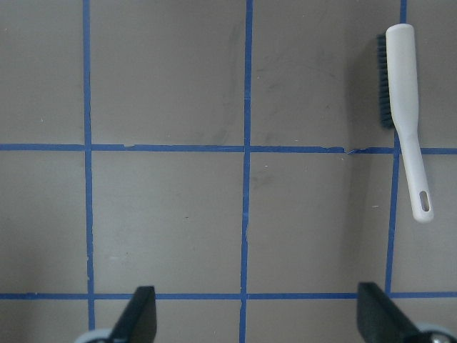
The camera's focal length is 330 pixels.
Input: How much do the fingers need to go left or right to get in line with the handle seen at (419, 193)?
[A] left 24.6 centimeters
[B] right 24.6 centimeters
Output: B
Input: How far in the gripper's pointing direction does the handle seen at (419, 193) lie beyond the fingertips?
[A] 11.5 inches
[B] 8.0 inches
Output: A
